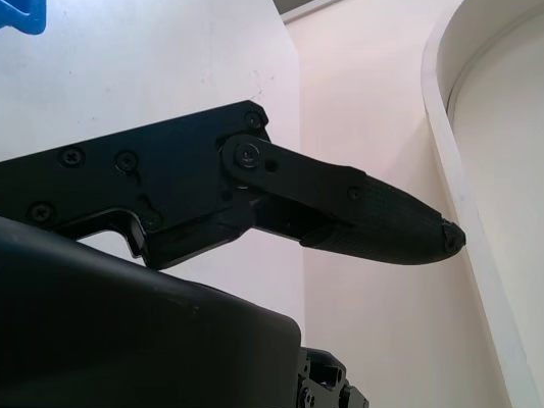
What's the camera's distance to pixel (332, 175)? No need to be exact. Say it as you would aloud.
nine centimetres

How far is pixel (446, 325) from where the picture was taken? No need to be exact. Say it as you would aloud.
fifty-five centimetres

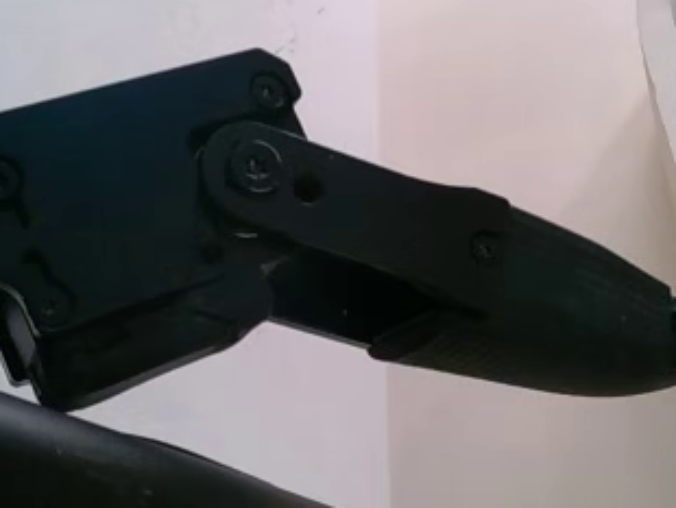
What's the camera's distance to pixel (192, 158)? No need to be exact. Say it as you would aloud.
nine centimetres

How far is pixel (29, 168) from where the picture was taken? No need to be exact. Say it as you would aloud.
eight centimetres

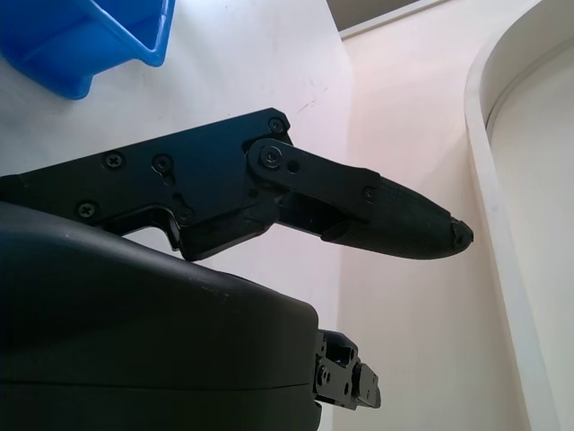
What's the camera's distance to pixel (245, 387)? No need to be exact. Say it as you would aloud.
seven centimetres

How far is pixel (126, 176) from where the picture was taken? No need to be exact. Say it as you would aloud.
eight centimetres

